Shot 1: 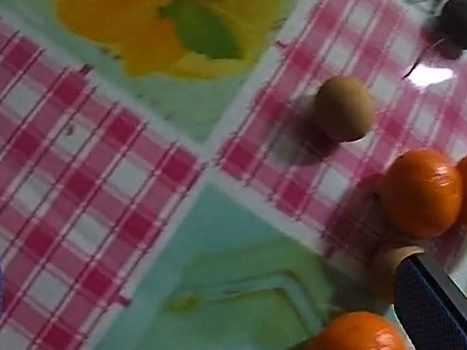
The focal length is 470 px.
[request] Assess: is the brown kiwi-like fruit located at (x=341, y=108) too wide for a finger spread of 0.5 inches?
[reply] yes
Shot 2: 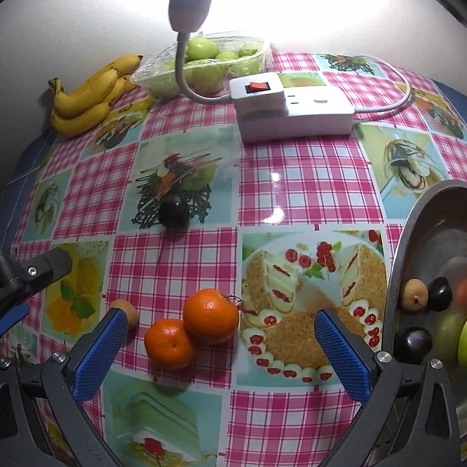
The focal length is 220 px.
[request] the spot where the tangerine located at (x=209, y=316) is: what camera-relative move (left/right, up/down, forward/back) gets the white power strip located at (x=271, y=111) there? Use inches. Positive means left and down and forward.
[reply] [2.0, 6.2, -1.5]
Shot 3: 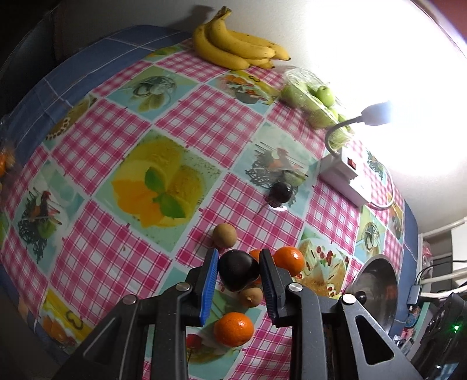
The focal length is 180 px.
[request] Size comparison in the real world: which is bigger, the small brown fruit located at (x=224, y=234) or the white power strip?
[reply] white power strip
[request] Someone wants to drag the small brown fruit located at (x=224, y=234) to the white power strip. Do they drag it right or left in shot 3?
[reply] right
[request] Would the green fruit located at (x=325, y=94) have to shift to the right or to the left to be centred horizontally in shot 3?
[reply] left
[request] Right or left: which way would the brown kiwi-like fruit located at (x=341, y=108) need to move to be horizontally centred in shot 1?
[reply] left
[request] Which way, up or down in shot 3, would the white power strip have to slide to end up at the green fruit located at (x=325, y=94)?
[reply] up
